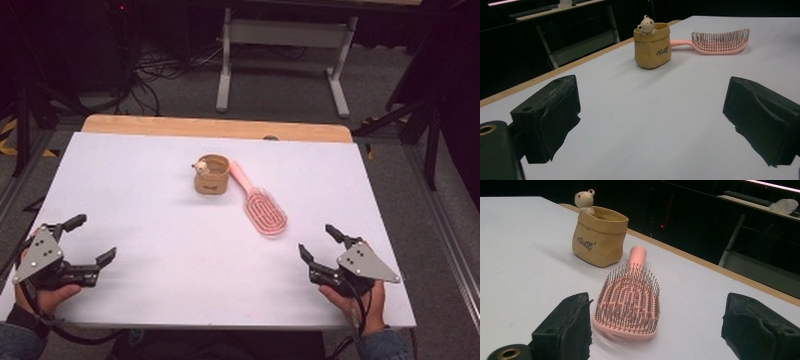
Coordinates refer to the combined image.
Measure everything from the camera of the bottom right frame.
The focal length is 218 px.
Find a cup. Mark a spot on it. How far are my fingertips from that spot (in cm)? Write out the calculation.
Where the fingertips would meet: pixel (655, 305), depth: about 11.2 cm
Cup: pixel (598, 235), depth: about 32.3 cm
Forward = object depth - fingertip depth = 32.3 - 11.2 = 21.1 cm
Right of the fingertips: about -6.8 cm
Down from the fingertips: about -9.2 cm
Total distance = sqrt(forward^2 + right^2 + down^2) = sqrt(21.1^2 + (-6.8)^2 + (-9.2)^2) = 24.0 cm
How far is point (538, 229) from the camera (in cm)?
43.3
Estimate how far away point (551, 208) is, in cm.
58.0
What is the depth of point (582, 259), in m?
0.362
